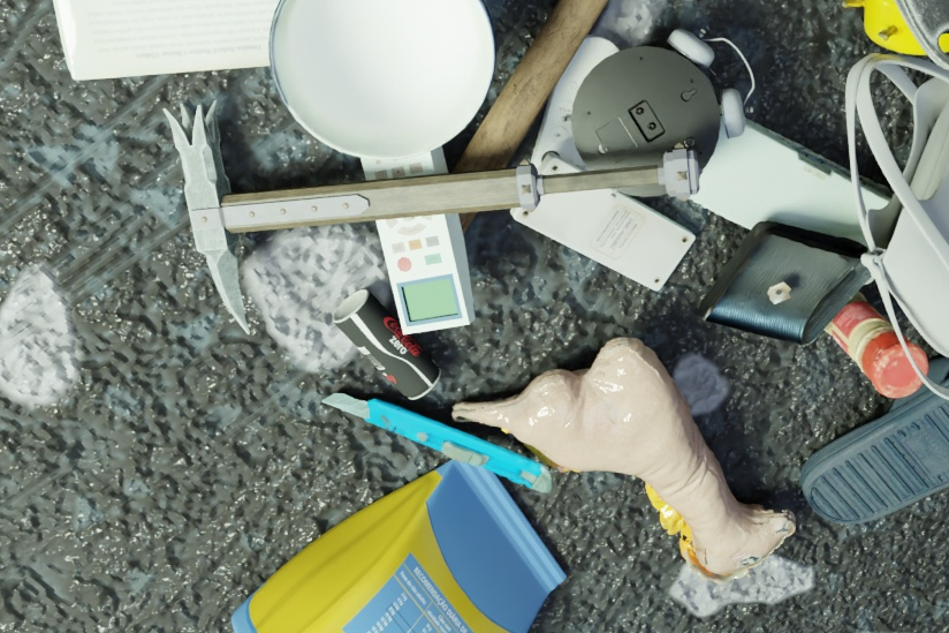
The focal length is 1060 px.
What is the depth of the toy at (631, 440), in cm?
80.7
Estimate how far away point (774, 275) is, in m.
0.748
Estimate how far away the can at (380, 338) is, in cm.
72.6
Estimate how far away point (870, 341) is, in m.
0.754
